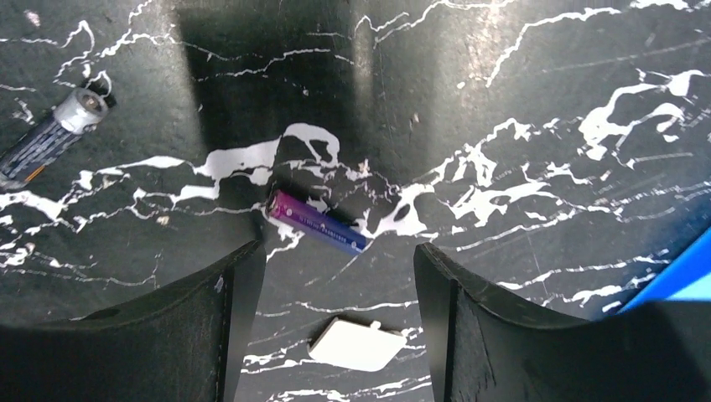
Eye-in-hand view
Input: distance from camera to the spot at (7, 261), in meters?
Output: Depth: 0.143 m.
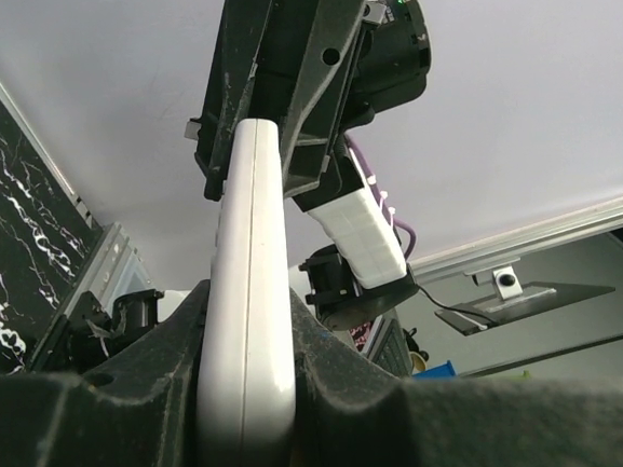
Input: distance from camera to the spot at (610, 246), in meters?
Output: Depth: 3.682 m.
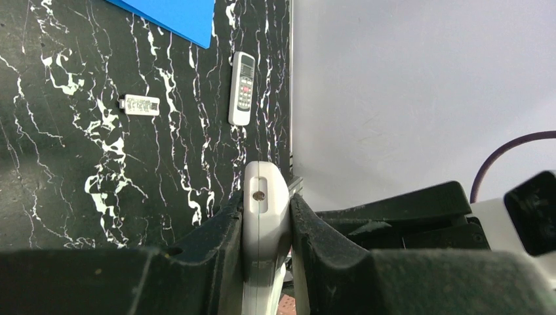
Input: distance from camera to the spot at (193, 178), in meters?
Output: Depth: 0.476 m.
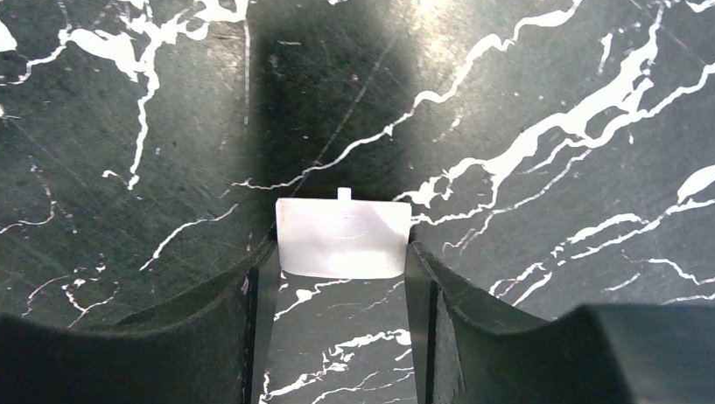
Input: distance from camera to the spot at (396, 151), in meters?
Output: Depth: 0.132 m.
